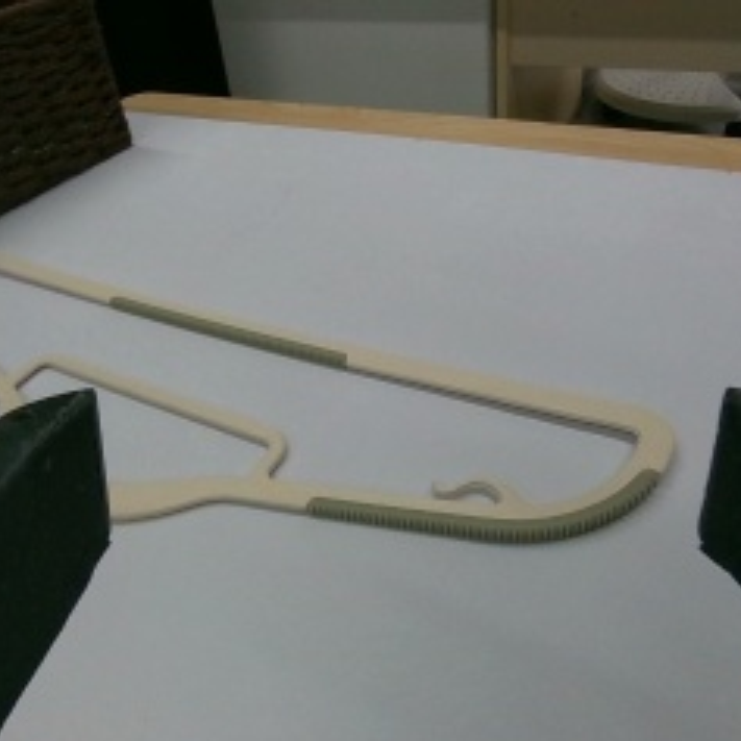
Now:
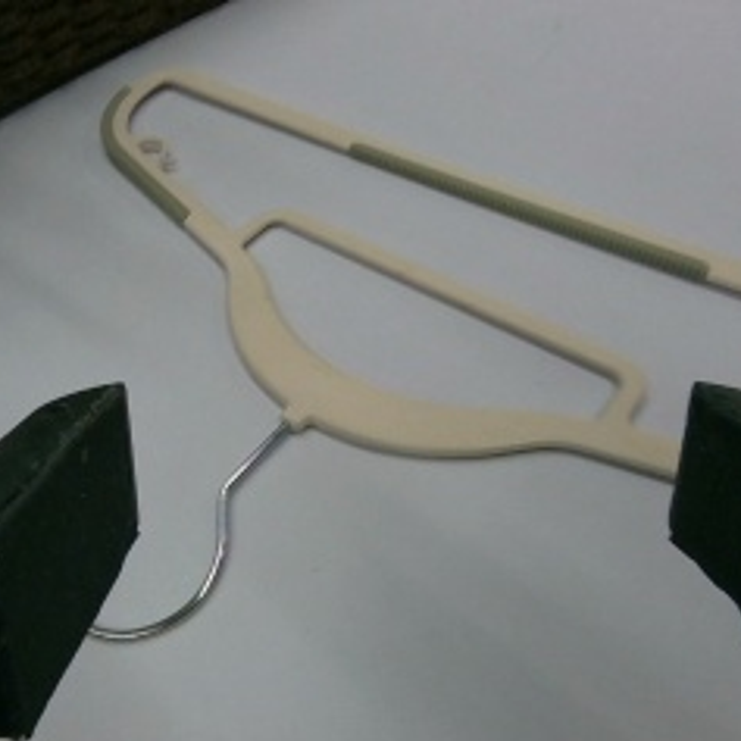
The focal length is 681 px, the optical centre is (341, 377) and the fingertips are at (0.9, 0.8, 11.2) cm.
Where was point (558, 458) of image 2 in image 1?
[219, 508]
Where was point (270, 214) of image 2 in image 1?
[40, 359]
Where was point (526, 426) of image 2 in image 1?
[196, 487]
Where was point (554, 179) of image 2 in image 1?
[256, 306]
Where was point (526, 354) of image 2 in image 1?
[206, 436]
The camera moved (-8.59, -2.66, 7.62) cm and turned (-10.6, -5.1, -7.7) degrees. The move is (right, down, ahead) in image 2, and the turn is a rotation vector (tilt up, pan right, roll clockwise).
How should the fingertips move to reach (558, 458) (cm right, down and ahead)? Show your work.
Match in image 1: (219, 508)
Lens distortion: small
Corrected for the turn = (219, 508) rotated by (10.6, 5.1, 7.7) degrees = (275, 367)
Shift in x = 275 - 558 = -283 px
Pixels from centre = 275 - 341 = -66 px
Depth = (focal length · move right - pixels from centre · move ahead) / shift = (681 · (-8.59) - (-66) · 7.62) / (-283) = (-5849.79 - (-502.92)) / (-283) = -5346.87 / (-283) = 18.9 cm
Right of the camera = (x - centre x) · depth / focal length = (558 - 341) · 18.9 / 681 = 6.0 cm
Down from the camera = (y - centre y) · depth / focal length = (458 - 377) · 18.9 / 681 = 2.2 cm
From the fingertips = (right, down, depth) - fingertips = (6.0, 2.2, 18.9) - (0.9, 0.8, 11.2) = (5.1, 1.4, 7.7) cm
Between the fingers? no
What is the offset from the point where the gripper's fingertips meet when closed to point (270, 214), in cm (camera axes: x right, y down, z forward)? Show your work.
Match in image 1: (40, 359)
Lens distortion: small
Corrected for the turn = (40, 359) rotated by (10.6, 5.1, 7.7) degrees = (116, 198)
Shift in x = 116 - 270 = -154 px
Pixels from centre = 116 - 341 = -225 px
Depth = (focal length · move right - pixels from centre · move ahead) / shift = (681 · (-8.59) - (-225) · 7.62) / (-154) = (-5849.79 - (-1714.5)) / (-154) = -4135.29 / (-154) = 26.9 cm
Right of the camera = (x - centre x) · depth / focal length = (270 - 341) · 26.9 / 681 = -2.8 cm
Down from the camera = (y - centre y) · depth / focal length = (214 - 377) · 26.9 / 681 = -6.4 cm
From the fingertips = (right, down, depth) - fingertips = (-2.8, -6.4, 26.9) - (0.9, 0.8, 11.2) = (-3.7, -7.2, 15.7) cm
Between the fingers? no
